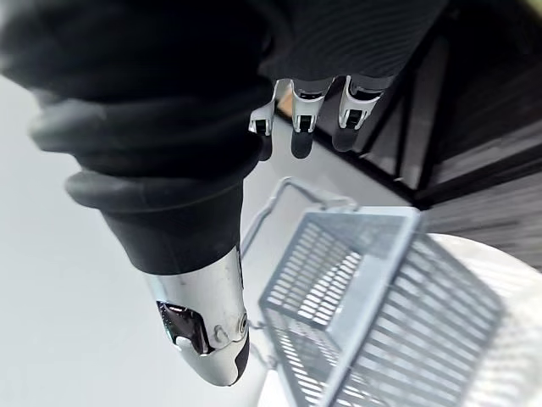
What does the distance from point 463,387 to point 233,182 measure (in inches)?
18.59

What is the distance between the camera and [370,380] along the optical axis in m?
0.32

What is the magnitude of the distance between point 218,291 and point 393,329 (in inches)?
13.18

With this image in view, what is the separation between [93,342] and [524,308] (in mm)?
930

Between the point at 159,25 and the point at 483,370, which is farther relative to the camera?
the point at 483,370

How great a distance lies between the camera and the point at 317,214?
0.61 metres

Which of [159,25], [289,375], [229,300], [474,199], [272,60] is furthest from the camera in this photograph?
[474,199]

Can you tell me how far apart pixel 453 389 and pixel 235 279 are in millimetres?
438

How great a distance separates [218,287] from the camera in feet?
0.27

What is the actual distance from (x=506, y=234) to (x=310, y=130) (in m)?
0.95

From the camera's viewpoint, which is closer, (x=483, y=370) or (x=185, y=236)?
(x=185, y=236)

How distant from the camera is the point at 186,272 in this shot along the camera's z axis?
2.93 inches

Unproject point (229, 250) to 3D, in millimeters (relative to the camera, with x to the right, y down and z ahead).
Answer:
(-11, 12, 80)

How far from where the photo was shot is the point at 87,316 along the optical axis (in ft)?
2.34

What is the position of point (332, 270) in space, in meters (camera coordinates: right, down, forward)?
(0.184, 0.154, 0.687)

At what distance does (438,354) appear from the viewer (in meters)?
0.35

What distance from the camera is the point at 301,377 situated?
451 millimetres

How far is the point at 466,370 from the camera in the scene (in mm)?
352

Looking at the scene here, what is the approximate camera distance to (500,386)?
1.018 feet

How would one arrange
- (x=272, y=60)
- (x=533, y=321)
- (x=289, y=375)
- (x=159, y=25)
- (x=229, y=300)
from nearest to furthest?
(x=159, y=25), (x=272, y=60), (x=229, y=300), (x=533, y=321), (x=289, y=375)

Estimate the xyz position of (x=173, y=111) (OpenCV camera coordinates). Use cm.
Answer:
(-1.7, -1.9, 4.9)

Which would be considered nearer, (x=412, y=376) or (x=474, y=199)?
(x=412, y=376)

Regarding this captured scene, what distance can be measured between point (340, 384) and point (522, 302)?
0.884 ft
